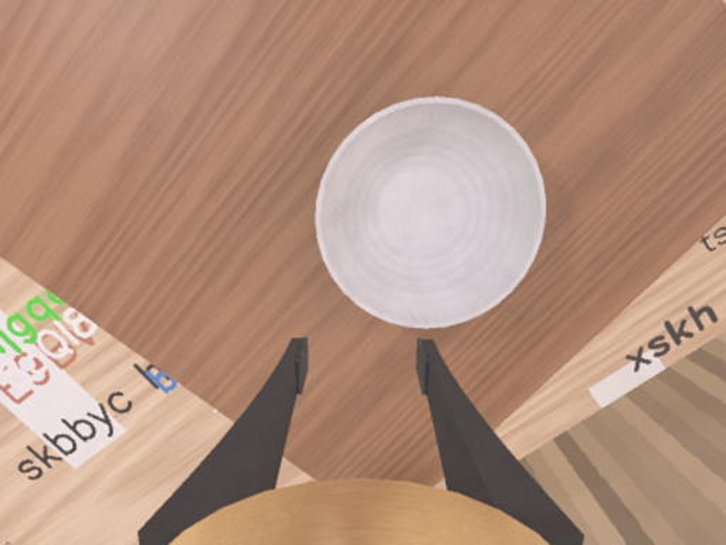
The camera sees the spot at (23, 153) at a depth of 0.288 m.
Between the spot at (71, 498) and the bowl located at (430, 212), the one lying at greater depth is the spot at (71, 498).
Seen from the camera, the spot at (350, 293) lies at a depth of 0.275 m.
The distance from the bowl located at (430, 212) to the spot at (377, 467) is 0.211 m.
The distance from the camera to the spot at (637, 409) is 0.680 m.
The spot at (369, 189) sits 0.294 m from the camera.
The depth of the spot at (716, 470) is 0.541 m.
